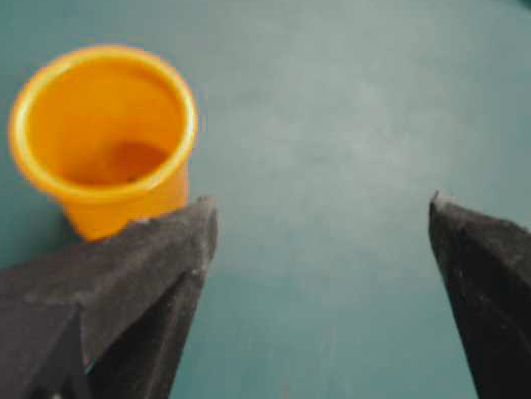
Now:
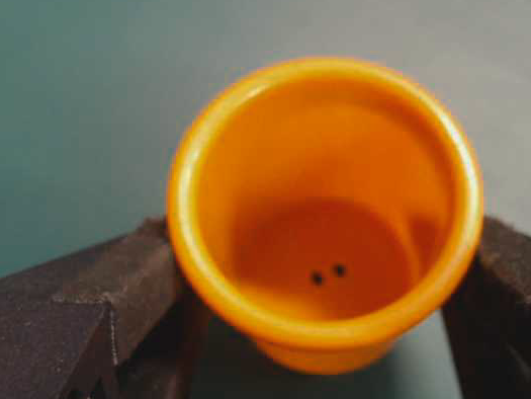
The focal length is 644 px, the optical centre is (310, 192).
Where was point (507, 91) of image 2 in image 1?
[291, 65]
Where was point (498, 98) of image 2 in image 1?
[284, 70]
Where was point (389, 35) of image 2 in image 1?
[211, 37]
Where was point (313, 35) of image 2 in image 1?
[160, 41]
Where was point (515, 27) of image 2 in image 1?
[297, 25]
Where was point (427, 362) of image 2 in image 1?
[236, 230]
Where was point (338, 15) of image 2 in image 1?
[176, 27]
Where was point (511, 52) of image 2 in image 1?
[294, 40]
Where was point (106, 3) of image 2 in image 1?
[21, 32]
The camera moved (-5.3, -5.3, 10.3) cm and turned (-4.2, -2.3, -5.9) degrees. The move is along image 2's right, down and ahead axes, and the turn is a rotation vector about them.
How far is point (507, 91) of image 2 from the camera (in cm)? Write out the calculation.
In image 1: (291, 65)
Lens distortion: small
With the camera's turn undone = (291, 65) rotated by (4.2, 2.3, 5.9) degrees = (333, 15)
Shift in x = 333 - 507 = -174 px
Pixels from centre = 333 - 310 = 23 px
Depth = (focal length * move right - pixels from centre * move ahead) / shift = (644 * (-5.3) - 23 * 10.3) / (-174) = (-3413.2 - 236.9) / (-174) = -3650.1 / (-174) = 21.0 cm
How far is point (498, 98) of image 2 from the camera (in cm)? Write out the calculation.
In image 1: (284, 70)
Lens distortion: small
With the camera's turn undone = (284, 70) rotated by (4.2, 2.3, 5.9) degrees = (325, 20)
Shift in x = 325 - 498 = -173 px
Pixels from centre = 325 - 310 = 15 px
Depth = (focal length * move right - pixels from centre * move ahead) / shift = (644 * (-5.3) - 15 * 10.3) / (-173) = (-3413.2 - 154.5) / (-173) = -3567.7 / (-173) = 20.6 cm
